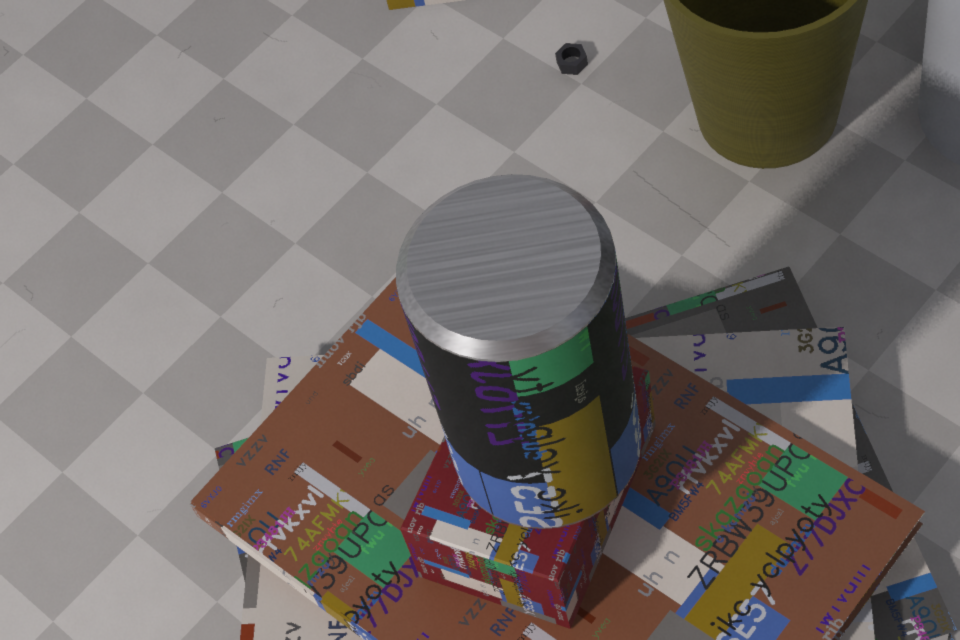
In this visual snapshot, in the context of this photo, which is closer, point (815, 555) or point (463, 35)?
point (815, 555)

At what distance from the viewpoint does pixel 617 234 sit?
78.5 cm

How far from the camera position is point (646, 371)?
655mm

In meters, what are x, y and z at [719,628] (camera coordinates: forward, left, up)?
(0.645, -0.084, -0.109)

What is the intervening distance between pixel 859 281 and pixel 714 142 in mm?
90

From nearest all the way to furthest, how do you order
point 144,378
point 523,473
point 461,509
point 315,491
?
point 523,473 → point 461,509 → point 315,491 → point 144,378

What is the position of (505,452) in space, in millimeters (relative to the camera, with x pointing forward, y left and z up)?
(578, -8, -42)

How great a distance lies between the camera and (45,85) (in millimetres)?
877

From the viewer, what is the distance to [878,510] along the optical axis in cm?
66.1

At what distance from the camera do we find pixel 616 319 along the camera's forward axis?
552mm

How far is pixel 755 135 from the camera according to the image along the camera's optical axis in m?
0.77

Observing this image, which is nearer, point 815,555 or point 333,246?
point 815,555

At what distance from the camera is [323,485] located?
0.70 m

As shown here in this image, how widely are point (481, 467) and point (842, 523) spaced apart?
0.15 m

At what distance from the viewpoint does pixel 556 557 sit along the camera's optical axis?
62.2cm

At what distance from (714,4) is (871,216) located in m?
0.11

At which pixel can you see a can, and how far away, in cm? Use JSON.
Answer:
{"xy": [524, 347], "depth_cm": 52.7}

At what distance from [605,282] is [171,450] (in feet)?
0.94
